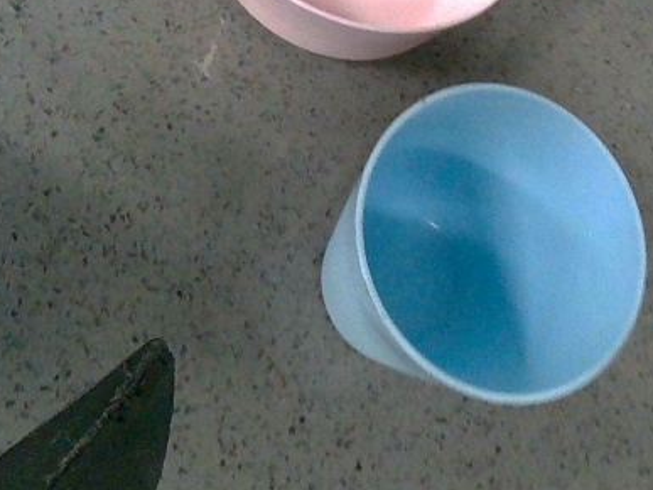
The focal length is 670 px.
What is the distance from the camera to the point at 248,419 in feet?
0.690

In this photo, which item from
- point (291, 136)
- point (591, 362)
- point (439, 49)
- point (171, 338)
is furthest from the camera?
point (439, 49)

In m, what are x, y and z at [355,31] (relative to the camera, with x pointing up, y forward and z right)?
(0.065, 0.202, 0.009)

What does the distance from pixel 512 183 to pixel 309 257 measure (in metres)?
0.072

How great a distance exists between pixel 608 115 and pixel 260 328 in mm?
170

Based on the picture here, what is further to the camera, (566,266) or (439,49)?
(439,49)

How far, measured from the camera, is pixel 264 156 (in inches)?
9.07

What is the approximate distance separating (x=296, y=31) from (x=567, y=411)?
163 mm

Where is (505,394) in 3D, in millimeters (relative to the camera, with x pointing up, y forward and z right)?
(-32, 145, 39)

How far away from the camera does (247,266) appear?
0.724 ft

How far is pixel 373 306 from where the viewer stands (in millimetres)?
144

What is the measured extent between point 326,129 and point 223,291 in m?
0.067

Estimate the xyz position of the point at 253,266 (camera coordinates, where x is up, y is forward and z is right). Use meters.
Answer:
(-0.007, 0.221, -0.023)

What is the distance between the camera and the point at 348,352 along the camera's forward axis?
0.728 feet

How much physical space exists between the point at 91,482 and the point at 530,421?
0.183 meters

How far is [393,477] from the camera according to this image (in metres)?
0.217

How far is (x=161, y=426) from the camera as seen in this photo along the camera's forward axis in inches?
3.90

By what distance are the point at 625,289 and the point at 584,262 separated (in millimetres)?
16

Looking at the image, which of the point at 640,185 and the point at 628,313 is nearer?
the point at 628,313

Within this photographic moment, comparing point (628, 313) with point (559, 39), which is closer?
point (628, 313)

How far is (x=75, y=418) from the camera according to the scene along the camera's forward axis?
0.084m

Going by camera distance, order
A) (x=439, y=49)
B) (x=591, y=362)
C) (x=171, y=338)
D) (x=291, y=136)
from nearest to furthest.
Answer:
(x=591, y=362) < (x=171, y=338) < (x=291, y=136) < (x=439, y=49)

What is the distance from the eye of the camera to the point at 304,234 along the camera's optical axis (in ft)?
0.747
